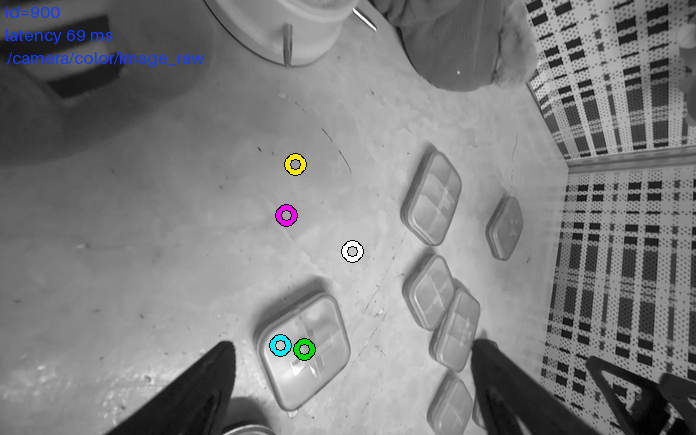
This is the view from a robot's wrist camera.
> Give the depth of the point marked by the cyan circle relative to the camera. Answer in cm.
18.4
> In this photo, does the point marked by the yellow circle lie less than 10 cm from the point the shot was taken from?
no
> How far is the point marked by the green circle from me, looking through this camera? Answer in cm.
19.5
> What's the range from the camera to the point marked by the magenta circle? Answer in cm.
20.2
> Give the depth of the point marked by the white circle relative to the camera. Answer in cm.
24.5
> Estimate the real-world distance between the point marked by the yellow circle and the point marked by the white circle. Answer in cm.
9.7
